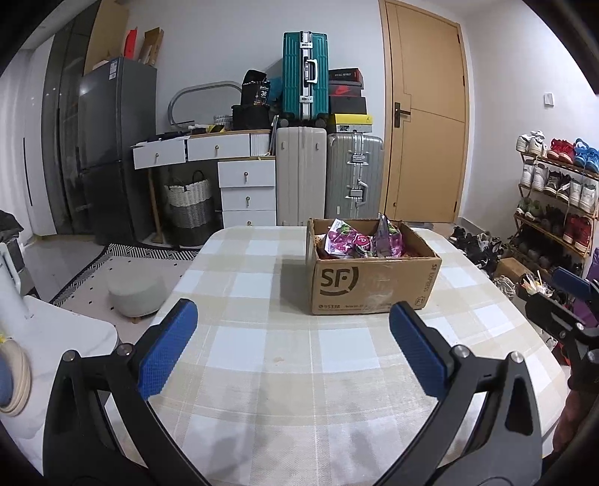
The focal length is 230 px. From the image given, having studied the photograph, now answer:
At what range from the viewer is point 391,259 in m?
0.31

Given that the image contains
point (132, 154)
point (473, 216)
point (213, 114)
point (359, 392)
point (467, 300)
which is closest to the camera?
point (359, 392)

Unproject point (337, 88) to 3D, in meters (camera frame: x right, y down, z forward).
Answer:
(0.302, -0.995, 1.310)

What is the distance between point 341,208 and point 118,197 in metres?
1.63

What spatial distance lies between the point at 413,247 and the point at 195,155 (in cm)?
133.5

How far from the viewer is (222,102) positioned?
61.53 inches

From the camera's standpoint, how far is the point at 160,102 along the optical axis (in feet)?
4.97

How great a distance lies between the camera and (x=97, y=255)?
53.26 inches

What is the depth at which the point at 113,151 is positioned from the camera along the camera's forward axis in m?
1.22

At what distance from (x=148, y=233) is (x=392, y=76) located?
8.214ft

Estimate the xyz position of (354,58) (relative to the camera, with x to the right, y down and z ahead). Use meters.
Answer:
(0.519, -1.497, 1.482)

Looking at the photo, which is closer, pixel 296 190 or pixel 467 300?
pixel 467 300

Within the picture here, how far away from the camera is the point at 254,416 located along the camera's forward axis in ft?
0.64

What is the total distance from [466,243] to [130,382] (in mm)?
2083

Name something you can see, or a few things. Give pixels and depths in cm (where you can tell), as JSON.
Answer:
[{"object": "checked tablecloth", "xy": [292, 358], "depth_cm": 27.7}, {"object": "brown cardboard box", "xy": [372, 284], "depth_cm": 32.1}, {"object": "wooden door", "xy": [427, 123], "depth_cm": 169.7}, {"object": "grey stool", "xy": [132, 295], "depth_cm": 77.5}, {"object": "shoe rack", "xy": [554, 201]}]

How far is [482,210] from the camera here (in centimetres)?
176.6

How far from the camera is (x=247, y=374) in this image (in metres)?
0.25

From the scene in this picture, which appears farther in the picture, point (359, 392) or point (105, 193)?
point (105, 193)
